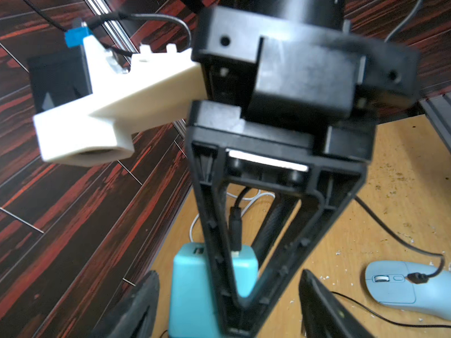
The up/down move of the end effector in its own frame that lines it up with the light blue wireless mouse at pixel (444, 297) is 14.7 centimeters down.
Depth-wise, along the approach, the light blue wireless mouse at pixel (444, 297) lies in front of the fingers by 7.9 centimeters.
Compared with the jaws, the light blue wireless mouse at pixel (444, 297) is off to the right.
